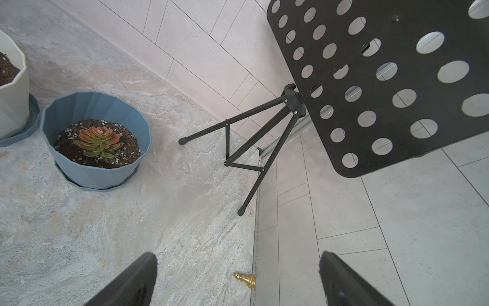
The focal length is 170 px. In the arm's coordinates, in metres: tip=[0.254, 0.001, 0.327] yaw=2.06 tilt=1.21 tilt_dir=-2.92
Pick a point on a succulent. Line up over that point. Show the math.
Succulent: at (99, 138)
Where the gripper would land: (131, 290)
Error right in the image ≈ -0.135 m
Error up in the image ≈ 0.189 m
Image right, in the arm's axes = (cos(yaw), sin(yaw)) = (cos(2.06), sin(2.06)) = (-0.470, 0.883)
Image up, in the arm's axes = (-sin(yaw), cos(yaw)) = (-0.883, -0.470)
Move = error right × image right + error up × image up = -0.135 × (-0.470, 0.883) + 0.189 × (-0.883, -0.470) = (-0.103, -0.208) m
Target = tip + move = (0.254, 0.001) + (-0.103, -0.208) = (0.151, -0.207) m
Length of the move = √((-0.103)² + (-0.208)²) = 0.232 m
Lined up already (within 0.02 m)? 0.232 ≥ 0.02, so no
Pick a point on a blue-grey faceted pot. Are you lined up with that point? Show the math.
Blue-grey faceted pot: at (79, 106)
Where the gripper would land: (131, 290)
Error right in the image ≈ -0.181 m
Error up in the image ≈ 0.227 m
Image right, in the arm's axes = (cos(yaw), sin(yaw)) = (cos(2.06), sin(2.06)) = (-0.470, 0.883)
Image up, in the arm's axes = (-sin(yaw), cos(yaw)) = (-0.883, -0.470)
Move = error right × image right + error up × image up = -0.181 × (-0.470, 0.883) + 0.227 × (-0.883, -0.470) = (-0.115, -0.267) m
Target = tip + move = (0.254, 0.001) + (-0.115, -0.267) = (0.139, -0.266) m
Length of the move = √((-0.115)² + (-0.267)²) = 0.291 m
Lined up (within 0.02 m)? 0.291 ≥ 0.02, so no
